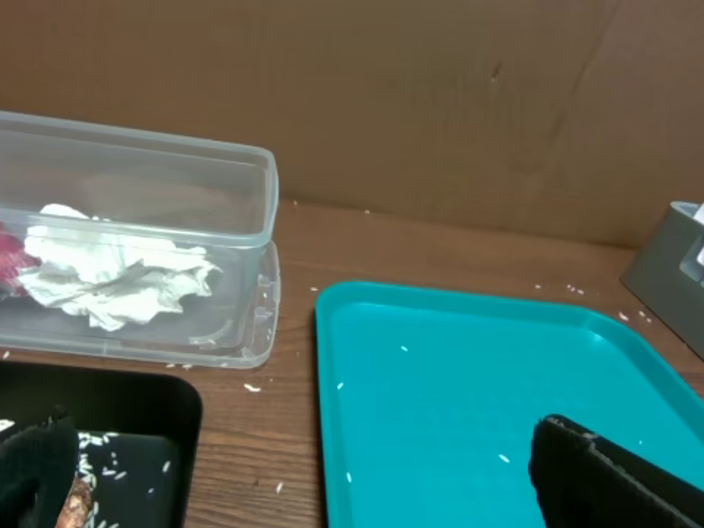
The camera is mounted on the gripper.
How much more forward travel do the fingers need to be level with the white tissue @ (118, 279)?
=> 21.4 centimetres
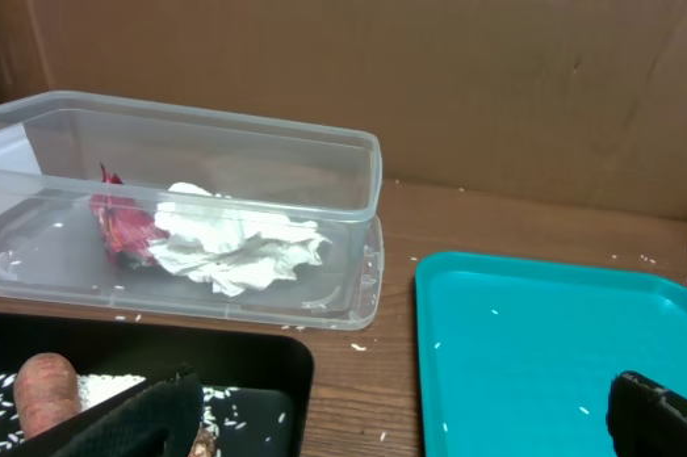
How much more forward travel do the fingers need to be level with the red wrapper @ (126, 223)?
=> 20.7 centimetres
